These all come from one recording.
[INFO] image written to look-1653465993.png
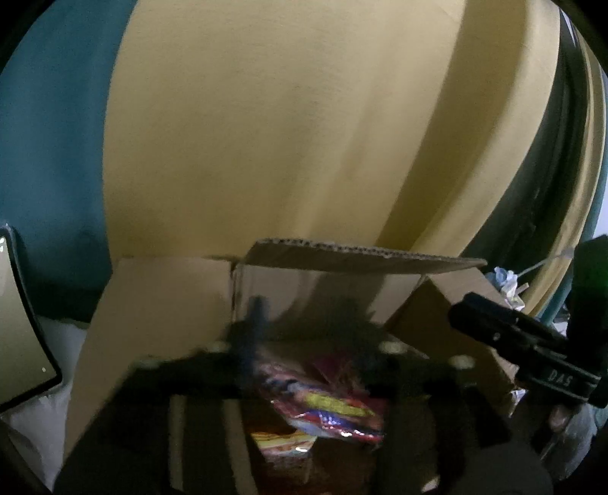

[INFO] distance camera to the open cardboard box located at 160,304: 5.9 inches
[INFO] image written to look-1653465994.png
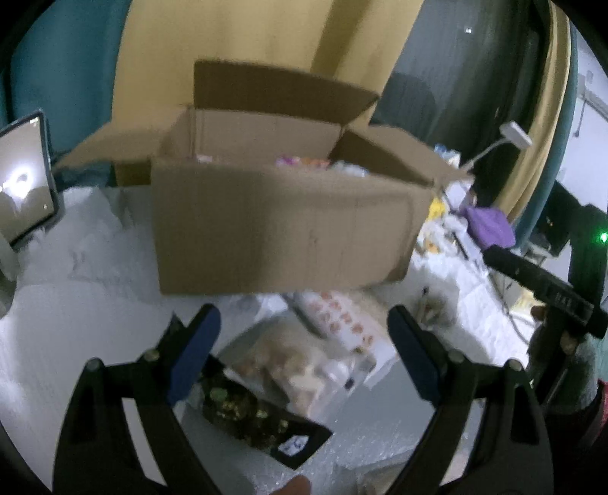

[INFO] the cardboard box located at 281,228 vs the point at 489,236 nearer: the cardboard box located at 281,228
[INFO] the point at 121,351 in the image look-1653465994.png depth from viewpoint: 5.5 inches
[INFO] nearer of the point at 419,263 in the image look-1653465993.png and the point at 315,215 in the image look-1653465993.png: the point at 419,263 in the image look-1653465993.png
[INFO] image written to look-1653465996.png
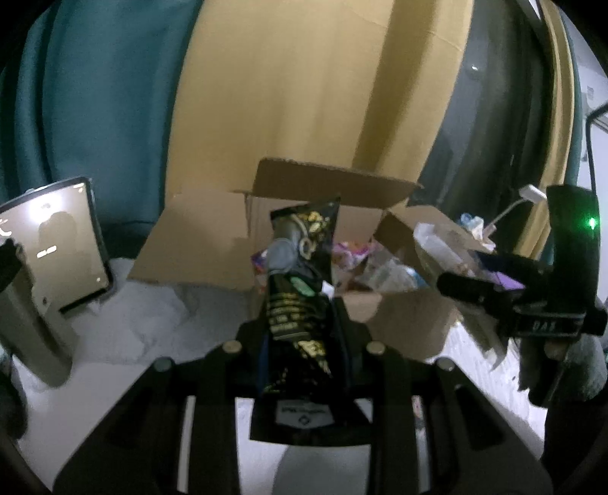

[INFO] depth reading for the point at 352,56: 11.5 inches
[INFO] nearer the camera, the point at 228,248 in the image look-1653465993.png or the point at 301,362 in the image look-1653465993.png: the point at 228,248 in the image look-1653465993.png
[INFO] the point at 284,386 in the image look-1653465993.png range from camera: 6.8 inches
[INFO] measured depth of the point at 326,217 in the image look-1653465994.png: 7.2 inches
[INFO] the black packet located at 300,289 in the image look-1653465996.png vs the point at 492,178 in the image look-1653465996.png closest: the black packet located at 300,289 in the image look-1653465996.png
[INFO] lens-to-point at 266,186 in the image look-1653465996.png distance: 13.2 inches
